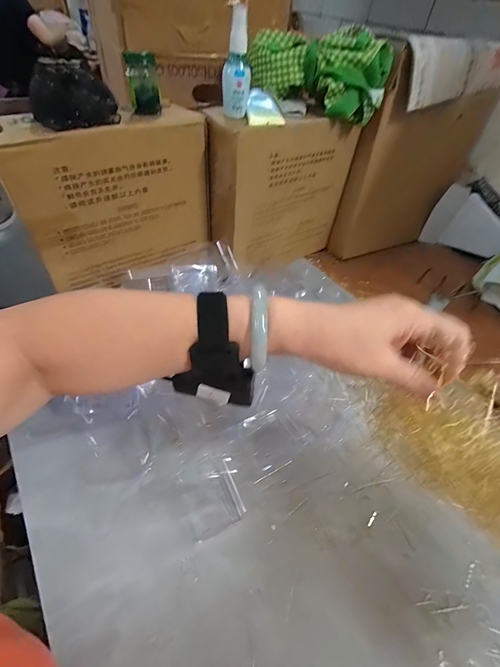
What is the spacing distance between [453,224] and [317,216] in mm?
380

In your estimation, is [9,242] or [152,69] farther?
[152,69]

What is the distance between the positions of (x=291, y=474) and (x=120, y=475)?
206 millimetres

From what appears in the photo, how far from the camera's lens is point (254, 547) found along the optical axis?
349 millimetres

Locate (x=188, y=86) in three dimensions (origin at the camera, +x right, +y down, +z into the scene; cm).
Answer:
(-11.7, -47.0, 62.3)

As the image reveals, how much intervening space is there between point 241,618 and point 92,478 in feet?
0.71

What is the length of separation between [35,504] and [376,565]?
1.239 ft

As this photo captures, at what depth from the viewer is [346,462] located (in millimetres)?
419

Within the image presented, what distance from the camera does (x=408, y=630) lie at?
311 mm

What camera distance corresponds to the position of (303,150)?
21.43 inches

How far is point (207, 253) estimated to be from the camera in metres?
0.62

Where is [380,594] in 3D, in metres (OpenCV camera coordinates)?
(0.131, 0.262, 0.329)

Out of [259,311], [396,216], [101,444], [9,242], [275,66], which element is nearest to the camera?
[259,311]

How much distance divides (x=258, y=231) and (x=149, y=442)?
399 mm

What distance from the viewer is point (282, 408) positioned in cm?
45.4

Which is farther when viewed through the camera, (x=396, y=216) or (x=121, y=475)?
(x=396, y=216)

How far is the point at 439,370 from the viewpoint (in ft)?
0.79

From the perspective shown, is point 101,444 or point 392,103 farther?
point 392,103

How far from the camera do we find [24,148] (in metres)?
0.38

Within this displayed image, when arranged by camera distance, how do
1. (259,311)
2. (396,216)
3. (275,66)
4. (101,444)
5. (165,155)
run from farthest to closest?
(396,216)
(275,66)
(165,155)
(101,444)
(259,311)

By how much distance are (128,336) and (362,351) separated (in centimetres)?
15.9

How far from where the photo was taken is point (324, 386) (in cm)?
48.2

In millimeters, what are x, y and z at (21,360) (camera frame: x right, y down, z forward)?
(-148, 18, 212)
